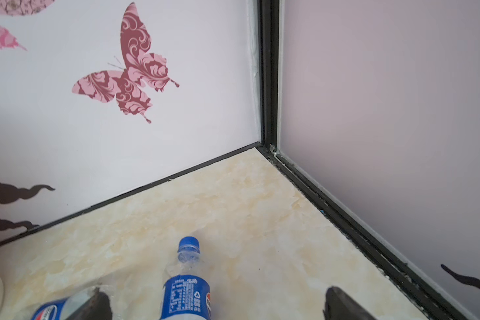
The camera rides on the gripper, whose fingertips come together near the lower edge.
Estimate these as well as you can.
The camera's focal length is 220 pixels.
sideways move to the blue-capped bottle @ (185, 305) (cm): 3.0 left
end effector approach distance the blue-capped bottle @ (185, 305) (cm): 8.7
